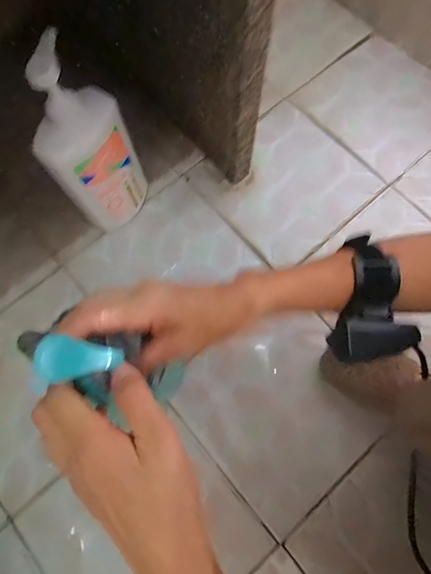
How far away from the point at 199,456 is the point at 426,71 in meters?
0.752

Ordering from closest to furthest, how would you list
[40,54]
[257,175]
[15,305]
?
[40,54]
[15,305]
[257,175]

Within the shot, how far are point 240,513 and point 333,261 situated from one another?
14.05 inches

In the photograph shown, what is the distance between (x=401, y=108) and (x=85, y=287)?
2.080 ft

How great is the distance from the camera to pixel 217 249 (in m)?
0.511

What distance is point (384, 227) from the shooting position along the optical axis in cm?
51.3

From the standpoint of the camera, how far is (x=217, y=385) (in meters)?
0.467

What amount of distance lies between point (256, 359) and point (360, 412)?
15.9cm

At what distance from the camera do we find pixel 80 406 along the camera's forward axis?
20.1cm

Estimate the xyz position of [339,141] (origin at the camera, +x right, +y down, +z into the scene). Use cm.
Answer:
(21.7, -25.5, 55.6)

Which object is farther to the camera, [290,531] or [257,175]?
[257,175]

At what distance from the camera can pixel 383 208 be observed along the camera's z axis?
1.710 ft

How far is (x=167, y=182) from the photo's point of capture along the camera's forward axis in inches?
21.35

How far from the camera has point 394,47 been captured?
0.583 metres

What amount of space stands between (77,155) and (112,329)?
0.254 metres

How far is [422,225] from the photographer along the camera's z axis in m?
0.513

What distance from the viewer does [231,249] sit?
1.670 feet

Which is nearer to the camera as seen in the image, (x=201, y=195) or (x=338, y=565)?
(x=338, y=565)

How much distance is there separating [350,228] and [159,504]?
0.477 m

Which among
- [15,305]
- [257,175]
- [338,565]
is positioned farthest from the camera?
[257,175]

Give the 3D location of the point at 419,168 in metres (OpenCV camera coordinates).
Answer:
(0.343, -0.200, 0.535)

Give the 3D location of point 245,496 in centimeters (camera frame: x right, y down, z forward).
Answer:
(4.0, 28.1, 42.6)
